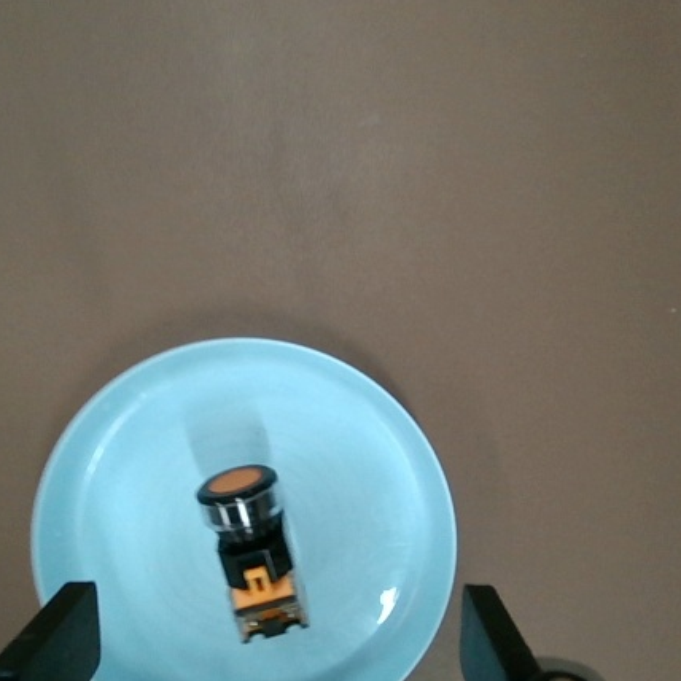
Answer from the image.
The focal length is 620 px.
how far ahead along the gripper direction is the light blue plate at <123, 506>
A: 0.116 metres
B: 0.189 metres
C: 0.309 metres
A
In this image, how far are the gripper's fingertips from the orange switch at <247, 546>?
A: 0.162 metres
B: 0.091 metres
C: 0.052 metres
B
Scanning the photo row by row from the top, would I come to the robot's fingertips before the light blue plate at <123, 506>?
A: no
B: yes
A
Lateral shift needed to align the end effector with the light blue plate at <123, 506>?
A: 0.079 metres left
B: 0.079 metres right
A
